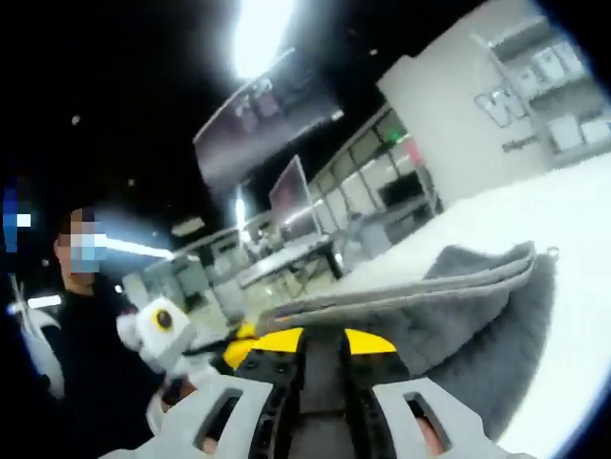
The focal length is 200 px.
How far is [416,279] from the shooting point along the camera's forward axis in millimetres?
341

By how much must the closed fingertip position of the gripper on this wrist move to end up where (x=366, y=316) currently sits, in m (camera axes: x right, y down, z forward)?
(0.023, 0.002, 0.009)

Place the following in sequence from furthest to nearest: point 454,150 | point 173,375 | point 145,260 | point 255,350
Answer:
point 145,260, point 454,150, point 173,375, point 255,350

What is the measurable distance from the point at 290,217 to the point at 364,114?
356.1cm

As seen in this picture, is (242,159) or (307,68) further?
(242,159)

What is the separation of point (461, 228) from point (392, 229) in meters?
1.769

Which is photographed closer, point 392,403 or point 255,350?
point 392,403

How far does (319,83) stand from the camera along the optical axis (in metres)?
0.481

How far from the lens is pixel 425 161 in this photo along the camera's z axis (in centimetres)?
247.1

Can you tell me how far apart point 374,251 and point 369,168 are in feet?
7.619

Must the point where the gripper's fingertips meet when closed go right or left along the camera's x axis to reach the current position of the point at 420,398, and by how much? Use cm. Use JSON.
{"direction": "right", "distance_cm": 2.3}

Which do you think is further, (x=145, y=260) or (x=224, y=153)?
(x=145, y=260)

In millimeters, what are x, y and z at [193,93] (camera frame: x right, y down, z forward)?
(-1278, -1471, 1363)

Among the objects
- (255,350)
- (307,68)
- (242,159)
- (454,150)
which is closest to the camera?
(255,350)

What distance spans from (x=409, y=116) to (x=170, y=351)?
3.237m

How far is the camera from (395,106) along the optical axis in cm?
242.8

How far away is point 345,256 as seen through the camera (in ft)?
8.768

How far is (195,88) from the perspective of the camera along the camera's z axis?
52.03 inches

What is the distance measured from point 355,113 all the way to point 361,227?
2335 mm

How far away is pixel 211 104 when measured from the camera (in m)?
1.657

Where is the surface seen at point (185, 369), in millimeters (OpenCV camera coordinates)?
(-130, 128, 134)

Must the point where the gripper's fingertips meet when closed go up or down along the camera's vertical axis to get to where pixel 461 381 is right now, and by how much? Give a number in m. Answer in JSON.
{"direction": "down", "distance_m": 0.057}

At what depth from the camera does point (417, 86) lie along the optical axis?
6.493 ft

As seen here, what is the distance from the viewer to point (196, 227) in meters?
3.946

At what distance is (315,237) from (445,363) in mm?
457

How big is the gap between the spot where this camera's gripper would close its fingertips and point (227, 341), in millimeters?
122

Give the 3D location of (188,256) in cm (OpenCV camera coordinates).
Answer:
(-287.6, 41.9, 379.5)
